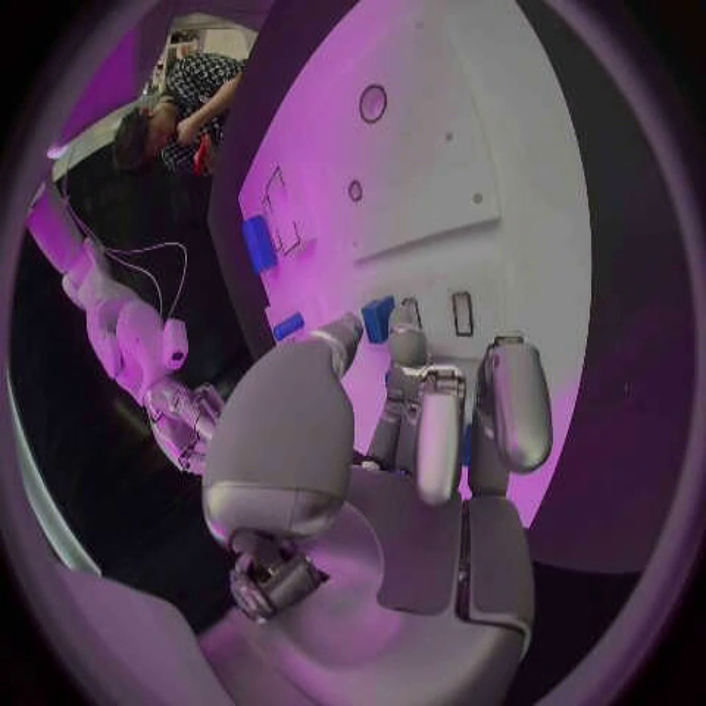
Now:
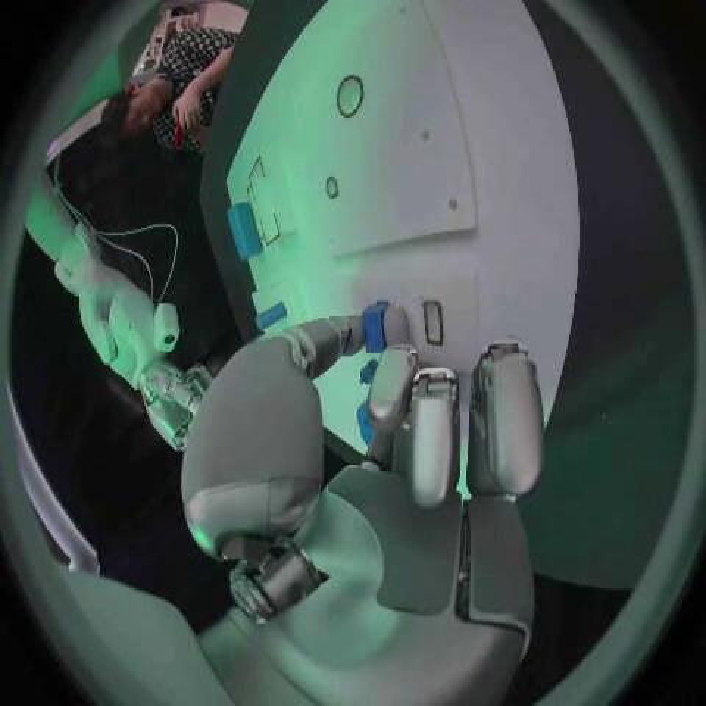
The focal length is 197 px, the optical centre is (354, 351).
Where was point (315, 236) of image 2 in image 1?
[336, 241]
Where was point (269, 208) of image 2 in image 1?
[288, 217]
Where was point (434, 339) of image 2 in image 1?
[463, 330]
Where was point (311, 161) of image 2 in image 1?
[332, 167]
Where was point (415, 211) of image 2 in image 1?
[441, 207]
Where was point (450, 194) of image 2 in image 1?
[475, 190]
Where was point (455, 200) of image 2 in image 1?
[479, 195]
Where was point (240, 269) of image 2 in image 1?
[252, 285]
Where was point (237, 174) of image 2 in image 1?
[251, 188]
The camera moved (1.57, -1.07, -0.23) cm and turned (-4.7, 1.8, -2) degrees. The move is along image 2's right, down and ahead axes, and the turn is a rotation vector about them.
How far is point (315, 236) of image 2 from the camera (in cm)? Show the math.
Match in image 1: (336, 241)
Lens distortion: too large to triangulate
Depth ≈ 15.3 cm
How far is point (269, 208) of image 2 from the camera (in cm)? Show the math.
Match in image 1: (288, 217)
Lens distortion: too large to triangulate
Depth ≈ 15.7 cm
